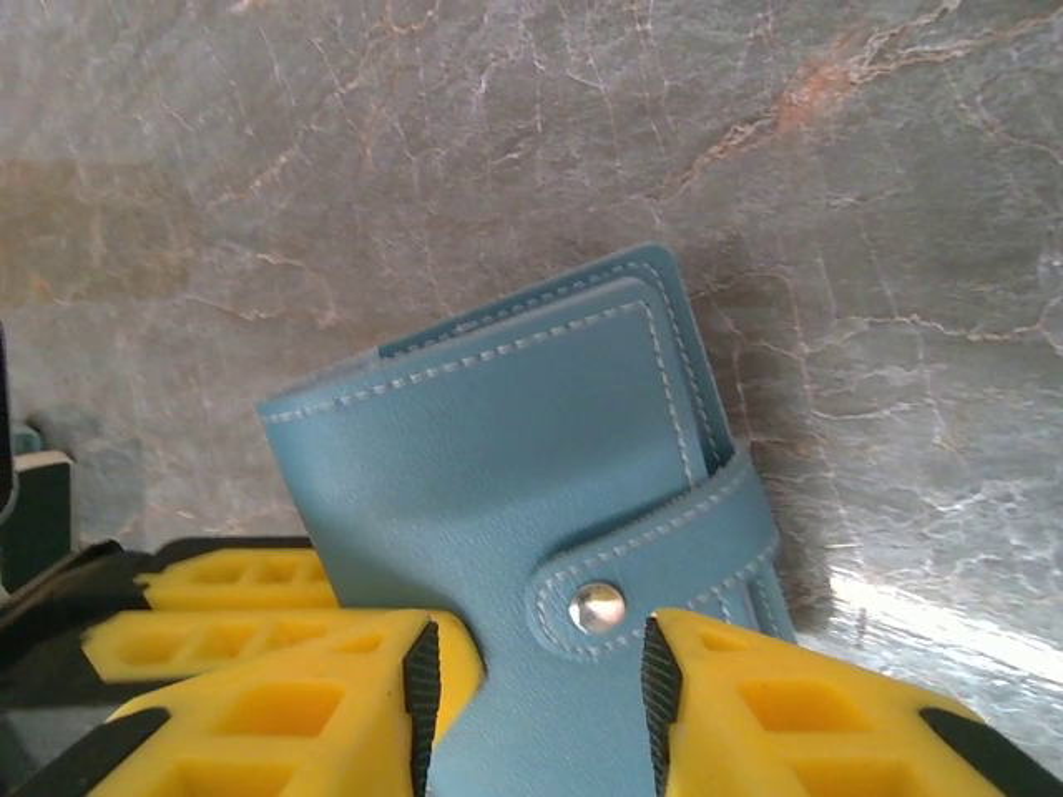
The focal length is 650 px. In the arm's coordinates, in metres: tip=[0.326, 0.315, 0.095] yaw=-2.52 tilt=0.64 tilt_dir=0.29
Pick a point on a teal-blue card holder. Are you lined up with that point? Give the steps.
Teal-blue card holder: at (500, 450)
Spot straight below the gripper: (608, 577)
Offset right in the image: about -0.017 m
Offset up in the image: about 0.021 m
Image right, in the arm's axes = (cos(yaw), sin(yaw)) = (cos(-2.52), sin(-2.52)) = (-0.813, -0.582)
Image up, in the arm's axes = (-sin(yaw), cos(yaw)) = (0.582, -0.813)
Move = offset right * image right + offset up * image up = -0.017 * (-0.813, -0.582) + 0.021 * (0.582, -0.813) = (0.026, -0.007) m
New position = tip + move = (0.326, 0.315) + (0.026, -0.007) = (0.352, 0.308) m
Distance to move = sqrt(0.026^2 + (-0.007)^2) = 0.027 m
Lined up (within 0.02 m)? 0.027 >= 0.02, so no
